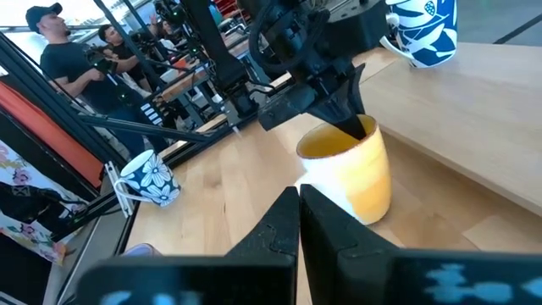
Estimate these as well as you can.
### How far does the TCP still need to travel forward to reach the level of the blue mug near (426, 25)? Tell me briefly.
32.4 centimeters along the approach axis.

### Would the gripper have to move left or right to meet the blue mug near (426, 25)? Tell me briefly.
The answer is right.

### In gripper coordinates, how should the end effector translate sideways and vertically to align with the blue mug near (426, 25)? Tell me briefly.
It's 20.4 centimeters to the right and 8.7 centimeters up.

